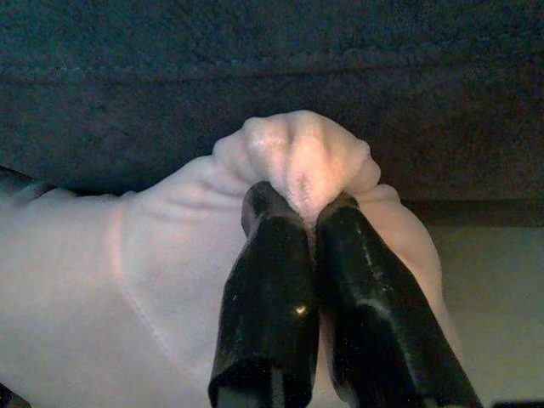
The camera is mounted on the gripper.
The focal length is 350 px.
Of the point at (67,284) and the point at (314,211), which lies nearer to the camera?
Looks like the point at (314,211).
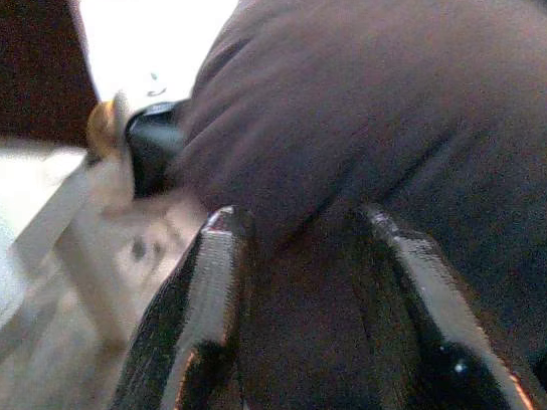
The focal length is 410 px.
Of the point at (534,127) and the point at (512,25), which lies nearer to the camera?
Looks like the point at (534,127).
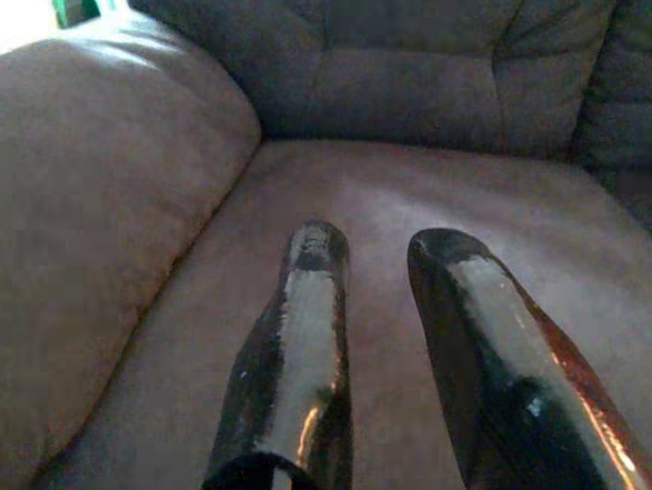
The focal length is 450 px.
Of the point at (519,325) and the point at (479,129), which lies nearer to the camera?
Looks like the point at (519,325).
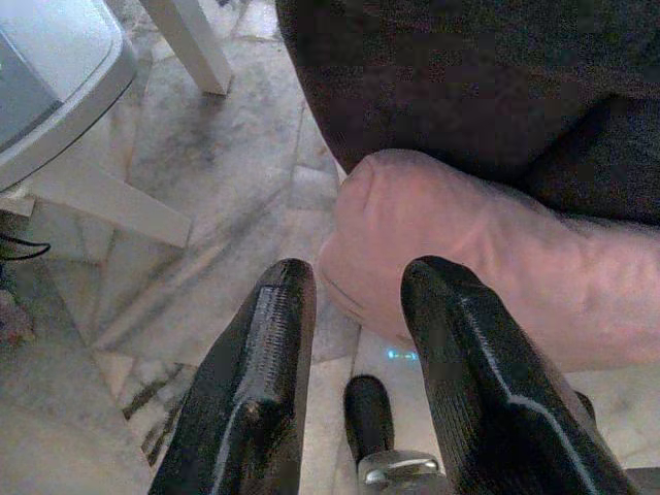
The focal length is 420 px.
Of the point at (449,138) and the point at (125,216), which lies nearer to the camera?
Looks like the point at (449,138).
